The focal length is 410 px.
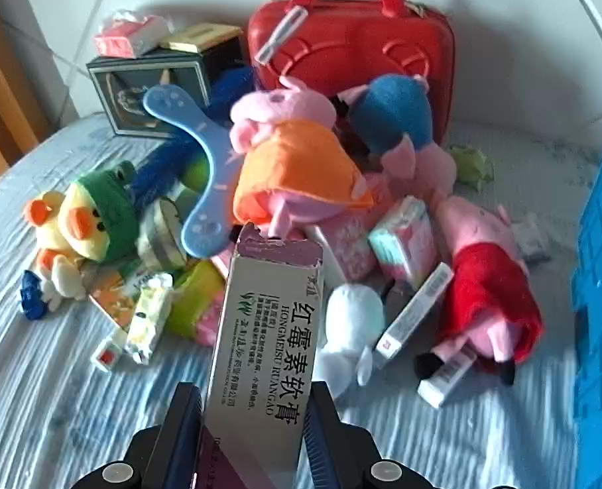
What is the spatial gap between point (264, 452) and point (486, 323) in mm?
302

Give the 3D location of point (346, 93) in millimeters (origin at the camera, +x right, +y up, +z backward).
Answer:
(53, 169, -430)

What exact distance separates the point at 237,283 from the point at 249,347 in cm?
1.9

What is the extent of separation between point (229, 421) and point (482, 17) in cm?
57.6

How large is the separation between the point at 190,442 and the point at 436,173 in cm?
41.2

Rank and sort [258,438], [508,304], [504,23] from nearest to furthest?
1. [258,438]
2. [508,304]
3. [504,23]

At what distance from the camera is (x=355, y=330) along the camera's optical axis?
0.357m

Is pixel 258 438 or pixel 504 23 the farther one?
pixel 504 23

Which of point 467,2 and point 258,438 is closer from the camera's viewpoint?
point 258,438

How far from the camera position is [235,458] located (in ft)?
0.310

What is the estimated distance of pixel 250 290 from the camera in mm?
114

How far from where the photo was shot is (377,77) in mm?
433

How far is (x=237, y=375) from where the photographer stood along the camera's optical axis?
104mm

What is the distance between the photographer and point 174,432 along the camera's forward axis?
8.2 cm

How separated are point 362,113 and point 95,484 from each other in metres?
0.420

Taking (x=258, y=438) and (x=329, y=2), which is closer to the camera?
(x=258, y=438)

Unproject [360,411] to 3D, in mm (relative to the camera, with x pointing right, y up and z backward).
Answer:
(57, -149, -345)

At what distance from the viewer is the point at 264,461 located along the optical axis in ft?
0.312

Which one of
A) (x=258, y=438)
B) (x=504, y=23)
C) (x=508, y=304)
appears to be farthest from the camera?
(x=504, y=23)

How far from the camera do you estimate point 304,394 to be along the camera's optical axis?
4.13 inches

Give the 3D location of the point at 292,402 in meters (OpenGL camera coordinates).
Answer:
(-0.002, -0.042, -0.103)

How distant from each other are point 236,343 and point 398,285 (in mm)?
311

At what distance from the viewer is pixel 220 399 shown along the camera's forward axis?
0.331 feet
